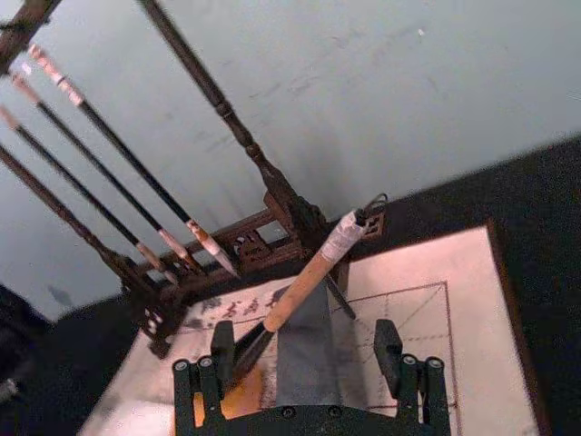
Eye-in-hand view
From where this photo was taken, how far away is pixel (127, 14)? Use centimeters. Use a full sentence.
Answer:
In this image, the depth of pixel (127, 14) is roughly 36.7 centimeters.
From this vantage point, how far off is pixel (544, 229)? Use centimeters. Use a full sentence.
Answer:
Pixel (544, 229) appears at a camera distance of 27.8 centimeters.
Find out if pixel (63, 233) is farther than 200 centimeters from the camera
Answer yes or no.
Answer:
No.
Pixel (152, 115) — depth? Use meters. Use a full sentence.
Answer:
The z-distance from the camera to pixel (152, 115) is 0.441 meters.
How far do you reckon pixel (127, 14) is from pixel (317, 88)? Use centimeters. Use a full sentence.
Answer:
The distance from pixel (127, 14) to pixel (317, 88) is 21.1 centimeters.
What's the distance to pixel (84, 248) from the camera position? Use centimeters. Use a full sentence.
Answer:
The camera is separated from pixel (84, 248) by 67.1 centimeters.
